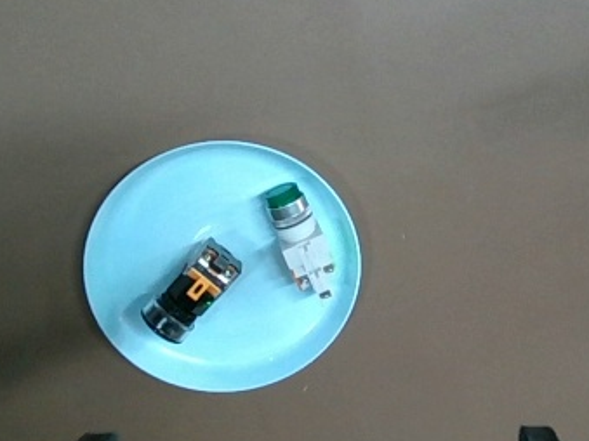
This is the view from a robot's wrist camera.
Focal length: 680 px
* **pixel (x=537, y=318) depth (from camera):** 51.1cm
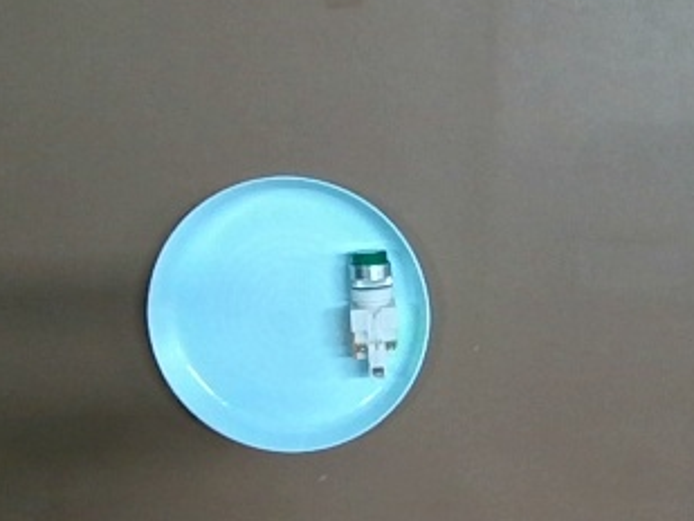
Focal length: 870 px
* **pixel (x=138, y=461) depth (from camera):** 60.6cm
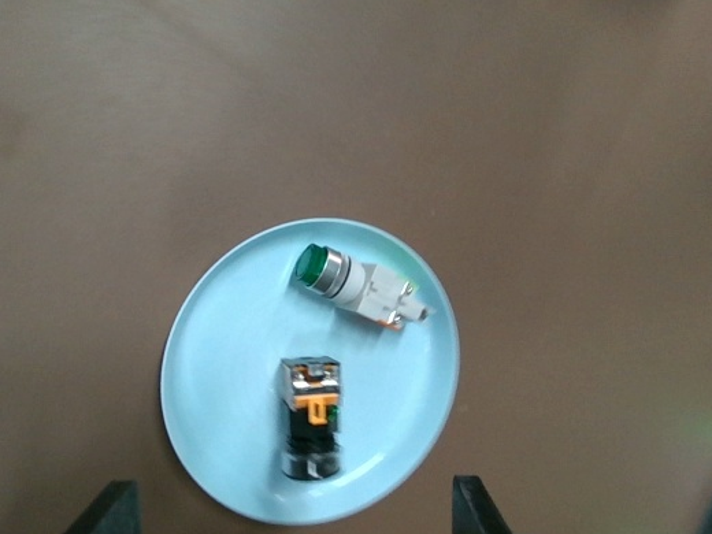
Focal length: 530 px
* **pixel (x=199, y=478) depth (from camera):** 29.2cm
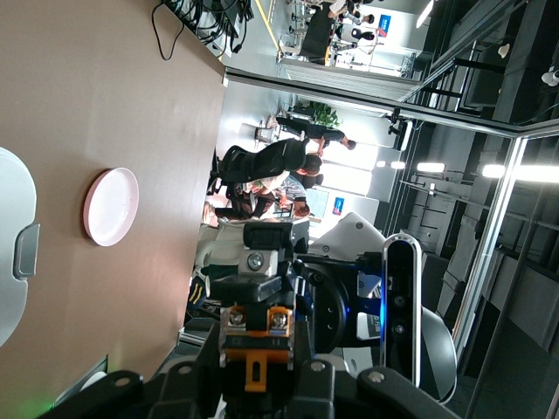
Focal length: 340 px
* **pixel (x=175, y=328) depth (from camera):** 145.1cm
